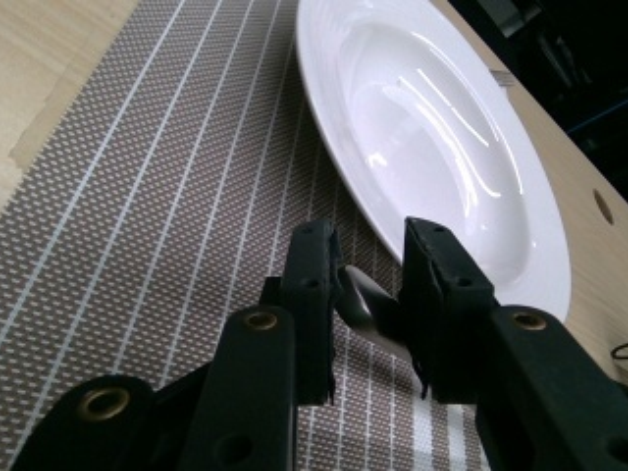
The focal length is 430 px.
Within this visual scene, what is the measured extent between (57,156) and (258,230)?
2.57 inches

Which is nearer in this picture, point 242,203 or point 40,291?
point 40,291

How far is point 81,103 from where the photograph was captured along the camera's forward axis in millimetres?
132

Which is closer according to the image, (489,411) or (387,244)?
(489,411)

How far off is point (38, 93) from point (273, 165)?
81 mm

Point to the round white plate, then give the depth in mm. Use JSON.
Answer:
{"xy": [448, 126], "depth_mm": 273}

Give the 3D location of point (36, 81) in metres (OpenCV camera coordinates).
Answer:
(-0.080, -0.045, 0.126)

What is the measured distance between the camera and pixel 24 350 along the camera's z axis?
10.0 cm

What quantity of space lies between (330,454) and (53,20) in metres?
0.165

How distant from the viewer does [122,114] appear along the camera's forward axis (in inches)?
5.49

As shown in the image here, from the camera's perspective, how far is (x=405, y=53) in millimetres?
249

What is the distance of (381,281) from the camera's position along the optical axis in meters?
0.189

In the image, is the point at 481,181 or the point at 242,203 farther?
the point at 481,181

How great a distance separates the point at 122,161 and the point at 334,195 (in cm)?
9.0

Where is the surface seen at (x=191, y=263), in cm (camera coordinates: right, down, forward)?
(-3.8, 0.9, 13.5)

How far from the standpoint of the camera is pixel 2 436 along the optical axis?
0.303 ft

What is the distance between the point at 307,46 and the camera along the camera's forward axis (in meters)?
0.157

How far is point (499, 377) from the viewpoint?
0.066 meters
